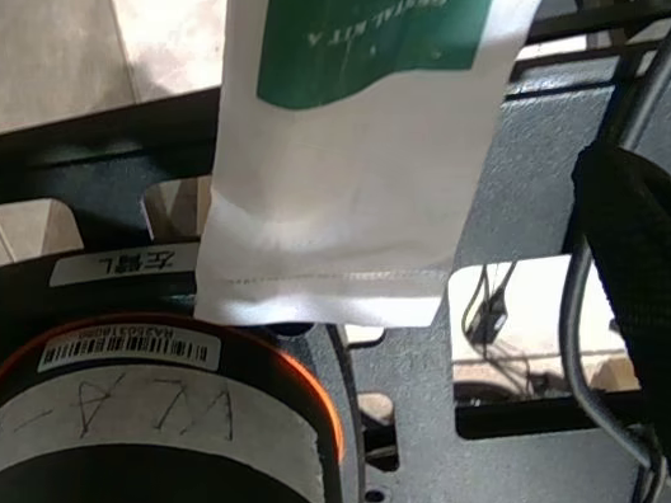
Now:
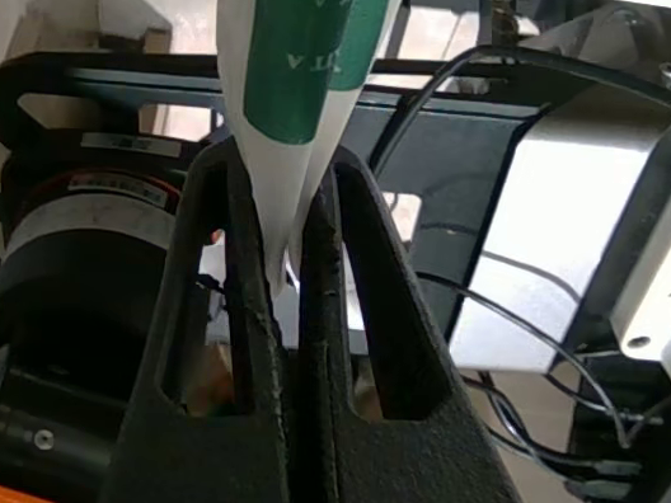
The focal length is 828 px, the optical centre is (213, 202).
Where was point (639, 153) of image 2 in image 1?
out of view
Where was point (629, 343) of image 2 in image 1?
out of view
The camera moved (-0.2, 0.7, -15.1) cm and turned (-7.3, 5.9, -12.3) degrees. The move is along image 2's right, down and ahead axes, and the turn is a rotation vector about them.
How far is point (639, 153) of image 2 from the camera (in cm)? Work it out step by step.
In image 1: out of view, so can't triangulate
Estimated depth ~ 31.5 cm
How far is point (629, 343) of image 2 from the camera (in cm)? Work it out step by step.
In image 1: out of view, so can't triangulate
Estimated depth ~ 38.9 cm
